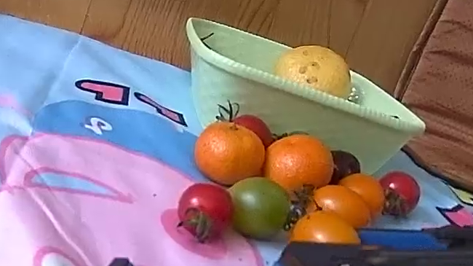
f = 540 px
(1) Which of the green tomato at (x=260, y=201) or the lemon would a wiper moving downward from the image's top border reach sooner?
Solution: the lemon
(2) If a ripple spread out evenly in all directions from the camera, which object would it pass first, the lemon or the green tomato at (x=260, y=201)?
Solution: the green tomato
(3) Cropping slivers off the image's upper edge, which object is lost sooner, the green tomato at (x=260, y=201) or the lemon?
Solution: the lemon
